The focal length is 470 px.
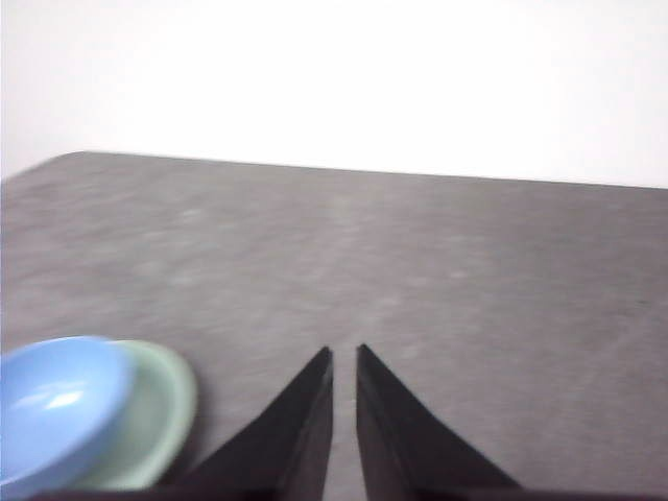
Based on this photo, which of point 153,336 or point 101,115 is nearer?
point 153,336

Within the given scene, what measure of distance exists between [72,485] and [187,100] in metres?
0.67

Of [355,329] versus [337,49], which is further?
[337,49]

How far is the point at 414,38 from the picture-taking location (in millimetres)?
679

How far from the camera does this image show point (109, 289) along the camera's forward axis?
55.6 cm

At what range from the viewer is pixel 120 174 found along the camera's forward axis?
856 millimetres

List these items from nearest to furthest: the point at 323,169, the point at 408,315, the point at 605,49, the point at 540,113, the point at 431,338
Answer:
1. the point at 431,338
2. the point at 408,315
3. the point at 605,49
4. the point at 540,113
5. the point at 323,169

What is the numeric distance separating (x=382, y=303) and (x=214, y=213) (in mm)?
330

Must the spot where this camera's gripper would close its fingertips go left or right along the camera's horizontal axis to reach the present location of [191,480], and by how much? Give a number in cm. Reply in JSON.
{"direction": "left", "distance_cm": 2.3}

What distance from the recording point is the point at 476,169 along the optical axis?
752 mm

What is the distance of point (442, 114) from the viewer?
0.72 metres

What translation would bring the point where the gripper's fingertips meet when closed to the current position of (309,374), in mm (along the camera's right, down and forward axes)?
(-8, -2, -19)

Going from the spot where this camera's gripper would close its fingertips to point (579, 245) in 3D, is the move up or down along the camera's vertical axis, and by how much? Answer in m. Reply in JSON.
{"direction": "up", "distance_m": 0.034}

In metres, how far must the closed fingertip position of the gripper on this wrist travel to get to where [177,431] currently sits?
0.30

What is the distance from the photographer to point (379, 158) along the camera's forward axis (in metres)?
0.79

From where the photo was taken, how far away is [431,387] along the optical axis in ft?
1.33

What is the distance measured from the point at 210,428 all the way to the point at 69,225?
0.47 m

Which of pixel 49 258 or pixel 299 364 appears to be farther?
pixel 49 258

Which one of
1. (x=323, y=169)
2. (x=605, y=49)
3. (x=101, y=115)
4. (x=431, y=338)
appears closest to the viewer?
(x=431, y=338)

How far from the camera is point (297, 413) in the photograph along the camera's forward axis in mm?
87

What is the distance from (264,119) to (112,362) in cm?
53.6

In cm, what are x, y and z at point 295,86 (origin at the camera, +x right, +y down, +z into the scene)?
(-7.6, -26.5, 76.7)

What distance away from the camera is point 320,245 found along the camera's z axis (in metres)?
0.61

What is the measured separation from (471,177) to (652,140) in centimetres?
25.0

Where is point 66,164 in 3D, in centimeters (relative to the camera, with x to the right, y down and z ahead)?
(-53.6, -16.5, 91.8)

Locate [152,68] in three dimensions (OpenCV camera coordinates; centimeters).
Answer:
(-33.0, -31.6, 82.6)

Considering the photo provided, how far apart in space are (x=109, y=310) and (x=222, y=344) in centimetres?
15.3
